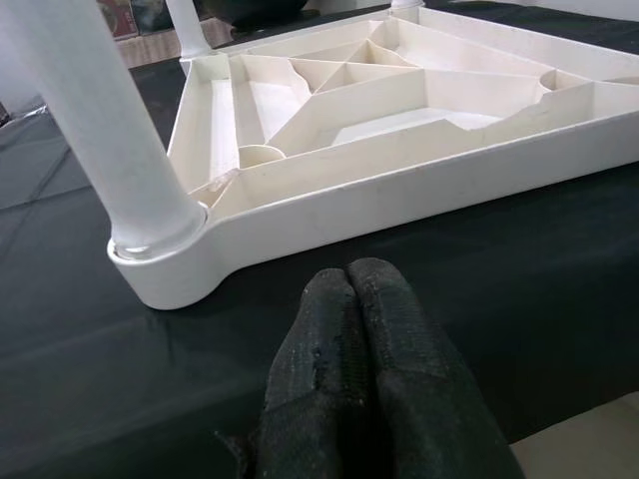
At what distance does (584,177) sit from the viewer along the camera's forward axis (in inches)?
7.90

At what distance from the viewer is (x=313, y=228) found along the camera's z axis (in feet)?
0.603

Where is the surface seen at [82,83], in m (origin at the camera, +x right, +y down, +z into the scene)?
(-0.081, -0.052, 0.135)

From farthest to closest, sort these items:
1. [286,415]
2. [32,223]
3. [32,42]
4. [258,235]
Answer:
1. [32,223]
2. [258,235]
3. [32,42]
4. [286,415]

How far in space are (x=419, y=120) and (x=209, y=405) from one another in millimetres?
235

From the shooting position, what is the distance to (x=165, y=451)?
0.440 feet

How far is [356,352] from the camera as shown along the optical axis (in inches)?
2.53

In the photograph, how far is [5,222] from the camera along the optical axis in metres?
0.304

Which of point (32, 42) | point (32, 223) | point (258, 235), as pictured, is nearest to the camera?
point (32, 42)

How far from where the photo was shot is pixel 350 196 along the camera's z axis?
0.587ft

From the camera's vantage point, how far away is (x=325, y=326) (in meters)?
0.067

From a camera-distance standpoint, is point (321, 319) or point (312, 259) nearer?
point (321, 319)

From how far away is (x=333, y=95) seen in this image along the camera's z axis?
0.951 feet

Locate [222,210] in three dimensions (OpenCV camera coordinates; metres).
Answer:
(-0.047, -0.013, 0.190)

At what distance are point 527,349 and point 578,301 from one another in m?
0.028

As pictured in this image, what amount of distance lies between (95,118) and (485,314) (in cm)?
16.0

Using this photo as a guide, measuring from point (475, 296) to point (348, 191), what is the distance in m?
0.068

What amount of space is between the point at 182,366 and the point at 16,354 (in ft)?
0.275

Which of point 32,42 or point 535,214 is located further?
point 535,214

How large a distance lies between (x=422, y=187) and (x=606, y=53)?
150mm

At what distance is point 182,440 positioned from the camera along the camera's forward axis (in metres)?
0.136

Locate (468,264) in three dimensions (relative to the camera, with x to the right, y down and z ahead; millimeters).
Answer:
(61, 11, 170)

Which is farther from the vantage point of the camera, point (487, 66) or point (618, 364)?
point (487, 66)
